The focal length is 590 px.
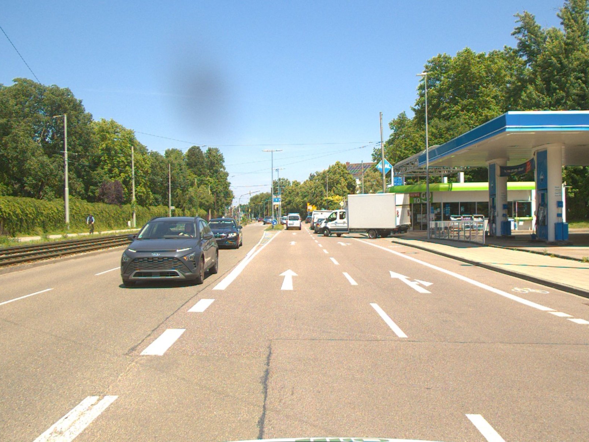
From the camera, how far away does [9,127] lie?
200 feet

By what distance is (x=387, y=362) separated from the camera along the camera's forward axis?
6237 millimetres

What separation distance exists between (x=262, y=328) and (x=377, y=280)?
6.71 metres

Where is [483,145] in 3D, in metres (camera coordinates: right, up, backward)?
(9.54, 3.60, -29.66)

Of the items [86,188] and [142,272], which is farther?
[86,188]

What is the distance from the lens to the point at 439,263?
2004 centimetres

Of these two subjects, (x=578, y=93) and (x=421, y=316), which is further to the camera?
(x=578, y=93)

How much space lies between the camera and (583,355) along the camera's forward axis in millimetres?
6789

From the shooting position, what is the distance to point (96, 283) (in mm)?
14242

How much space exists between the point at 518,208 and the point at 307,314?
47930mm

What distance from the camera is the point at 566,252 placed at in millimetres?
22648

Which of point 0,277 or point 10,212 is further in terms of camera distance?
point 10,212

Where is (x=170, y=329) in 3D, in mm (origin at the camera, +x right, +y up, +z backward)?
(-1648, -1374, -7944)

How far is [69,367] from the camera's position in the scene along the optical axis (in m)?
6.11

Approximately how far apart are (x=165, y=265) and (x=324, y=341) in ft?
21.3

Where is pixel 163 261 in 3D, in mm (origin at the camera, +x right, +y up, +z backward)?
(-2809, -831, -12819)

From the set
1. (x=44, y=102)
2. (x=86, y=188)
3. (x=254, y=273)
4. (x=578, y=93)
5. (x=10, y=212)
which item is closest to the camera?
(x=254, y=273)

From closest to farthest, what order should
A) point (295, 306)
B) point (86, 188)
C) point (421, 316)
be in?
point (421, 316), point (295, 306), point (86, 188)

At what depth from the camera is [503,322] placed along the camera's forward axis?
8.87 meters

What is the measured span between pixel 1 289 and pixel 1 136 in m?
53.2

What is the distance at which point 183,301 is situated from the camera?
34.9ft

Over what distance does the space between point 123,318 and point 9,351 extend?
228 centimetres

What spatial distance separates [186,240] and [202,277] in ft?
2.95
